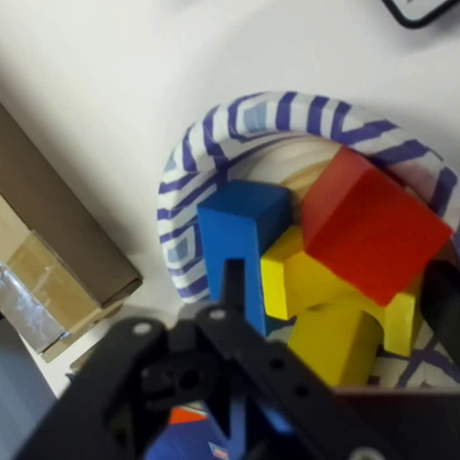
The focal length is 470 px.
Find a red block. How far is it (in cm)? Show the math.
Pixel: (375, 235)
Endpoints: (333, 272), (400, 186)
Size in the image = sqrt((400 - 333)^2 + (272 - 186)^2) = 109 px
Real size: about 3.4 cm
Distance from the camera = focal length * real size / size in the image = 470 * 3.4 / 109 = 14.7 cm
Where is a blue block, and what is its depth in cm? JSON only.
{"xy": [245, 213], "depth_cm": 17.8}
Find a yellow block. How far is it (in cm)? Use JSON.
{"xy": [335, 337], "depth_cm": 16.6}
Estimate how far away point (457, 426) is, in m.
0.09
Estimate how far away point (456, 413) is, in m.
0.09
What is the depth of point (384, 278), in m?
0.15
